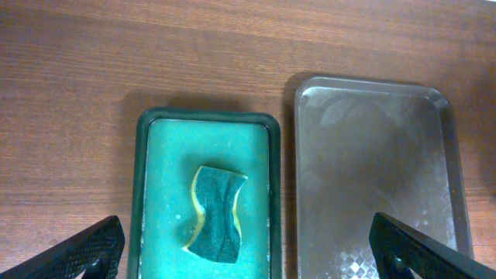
Q: Starting from the current fingertip position, how should the arm move in the gripper frame to reach the green sponge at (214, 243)? A rough figure will do. Answer in a sentence.
A: Move the gripper 4 cm left, 19 cm down and 16 cm forward.
Q: The green tray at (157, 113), left of the hand or right of it? Answer in a sentence.
A: For the green tray, it's left.
Q: How far to go forward till I'm level with the green tray? A rough figure will do. Tell me briefly.
A: Still 25 cm.
